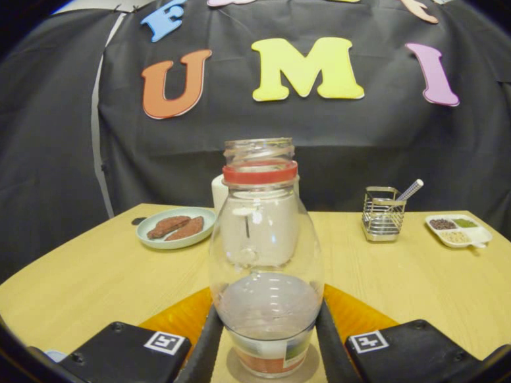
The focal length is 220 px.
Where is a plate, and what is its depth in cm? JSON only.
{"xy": [160, 244], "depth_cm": 39.5}
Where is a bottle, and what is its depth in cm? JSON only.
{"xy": [265, 262], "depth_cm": 8.9}
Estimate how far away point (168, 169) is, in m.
0.706
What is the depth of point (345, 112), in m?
0.539
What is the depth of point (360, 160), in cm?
56.4
